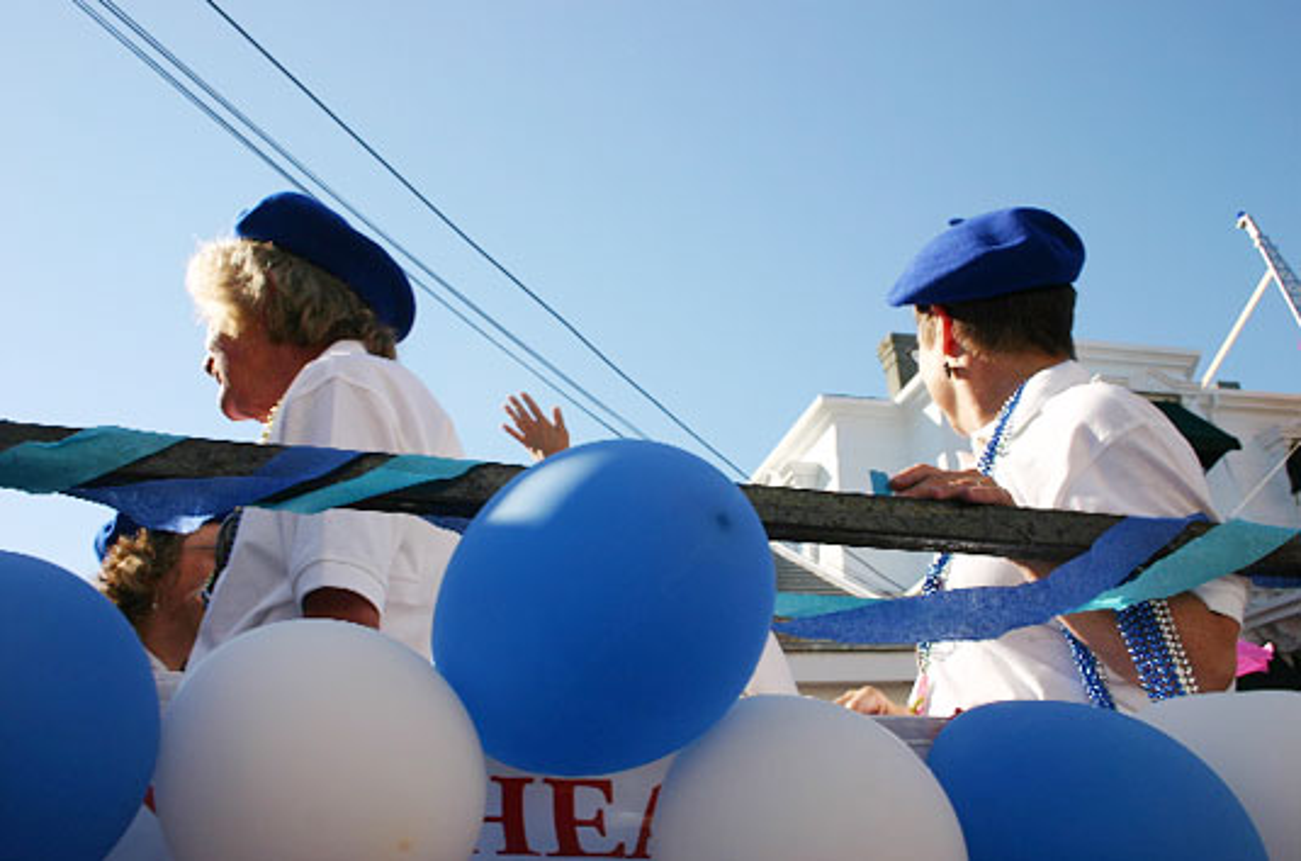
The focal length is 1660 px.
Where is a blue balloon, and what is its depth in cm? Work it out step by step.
Position in the image: (604, 609)
Endpoints: (477, 728), (735, 487)
Span in pixels = √((735 − 477)² + (728 − 487)²) = 353 px
Physical span ≈ 30.9 cm
Distance = focal length × physical span / span in pixels = 1660 × 30.9 / 353 = 145.3 cm
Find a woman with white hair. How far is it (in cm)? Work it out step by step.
Position in the image: (319, 392)
Endpoints: (290, 193), (353, 621)
Span in pixels = √((353 − 290)² + (621 − 193)²) = 433 px
Physical span ≈ 55.5 cm
Distance = focal length × physical span / span in pixels = 1660 × 55.5 / 433 = 212.8 cm
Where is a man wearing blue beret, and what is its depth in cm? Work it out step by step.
Position in the image: (1046, 468)
Endpoints: (978, 220), (1110, 706)
Span in pixels = √((1110 − 978)² + (706 − 220)²) = 504 px
Physical span ≈ 62.4 cm
Distance = focal length × physical span / span in pixels = 1660 × 62.4 / 504 = 205.5 cm
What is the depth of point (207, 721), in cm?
139.0
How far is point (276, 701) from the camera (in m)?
1.381
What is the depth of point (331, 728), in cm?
137.5
